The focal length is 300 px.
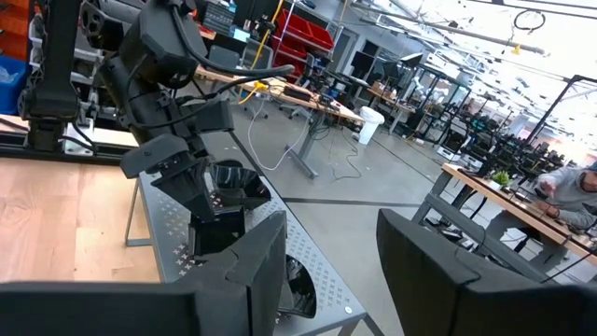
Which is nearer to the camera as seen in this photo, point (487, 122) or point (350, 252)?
point (350, 252)

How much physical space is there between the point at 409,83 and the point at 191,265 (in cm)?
561.5

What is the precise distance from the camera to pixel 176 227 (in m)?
0.388

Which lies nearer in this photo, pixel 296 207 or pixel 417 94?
pixel 296 207

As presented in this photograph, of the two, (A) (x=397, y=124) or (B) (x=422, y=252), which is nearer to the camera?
(B) (x=422, y=252)

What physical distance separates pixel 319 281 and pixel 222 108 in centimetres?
25.7

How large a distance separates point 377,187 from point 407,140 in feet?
8.290

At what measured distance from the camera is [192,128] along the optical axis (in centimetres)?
34.7

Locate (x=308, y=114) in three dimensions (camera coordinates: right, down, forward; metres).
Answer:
(0.141, -0.916, 5.002)

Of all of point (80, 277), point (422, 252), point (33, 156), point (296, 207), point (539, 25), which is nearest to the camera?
point (422, 252)

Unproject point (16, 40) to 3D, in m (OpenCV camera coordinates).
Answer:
(-1.957, -0.891, 2.071)

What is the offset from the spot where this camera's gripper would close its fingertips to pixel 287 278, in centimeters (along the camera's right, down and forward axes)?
(-2.4, 10.7, 23.8)

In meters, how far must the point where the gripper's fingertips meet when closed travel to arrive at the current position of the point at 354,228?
2.653

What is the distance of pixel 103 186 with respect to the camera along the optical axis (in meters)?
0.624

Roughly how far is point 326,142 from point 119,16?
4.245 meters

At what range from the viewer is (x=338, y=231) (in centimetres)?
253.8

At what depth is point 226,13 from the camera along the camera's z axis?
4.346 m

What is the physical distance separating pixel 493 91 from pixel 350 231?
3820 mm

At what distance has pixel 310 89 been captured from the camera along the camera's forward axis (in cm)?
323.7

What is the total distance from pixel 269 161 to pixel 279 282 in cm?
308.5

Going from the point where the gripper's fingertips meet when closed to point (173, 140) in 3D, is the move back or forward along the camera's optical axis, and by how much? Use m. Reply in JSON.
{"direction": "forward", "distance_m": 0.167}

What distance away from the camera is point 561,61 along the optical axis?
3987 millimetres

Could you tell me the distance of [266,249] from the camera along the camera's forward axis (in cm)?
7.3

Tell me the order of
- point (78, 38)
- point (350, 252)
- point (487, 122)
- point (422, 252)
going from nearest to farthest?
1. point (422, 252)
2. point (78, 38)
3. point (350, 252)
4. point (487, 122)

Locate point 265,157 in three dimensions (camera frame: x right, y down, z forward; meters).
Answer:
(-0.366, -0.133, 3.218)

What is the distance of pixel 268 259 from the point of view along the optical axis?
0.073 metres

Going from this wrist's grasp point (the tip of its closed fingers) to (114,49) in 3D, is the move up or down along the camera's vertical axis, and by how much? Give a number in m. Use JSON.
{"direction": "up", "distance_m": 0.152}
